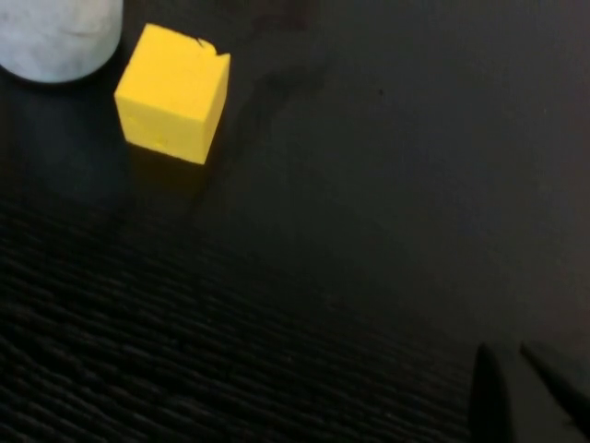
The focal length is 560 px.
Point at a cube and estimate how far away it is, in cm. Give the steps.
Position in the image: (172, 92)
Edges: (153, 150), (190, 37)
Size in the image = √((190 − 153)² + (150 − 37)²) = 119 px
Real size ≈ 5.0 cm
Distance from the camera = focal length × real size ÷ size in the image = 560 × 5.0 ÷ 119 = 23.5 cm
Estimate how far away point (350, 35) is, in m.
0.293
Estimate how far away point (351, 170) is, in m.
0.263
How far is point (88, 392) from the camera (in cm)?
20.5
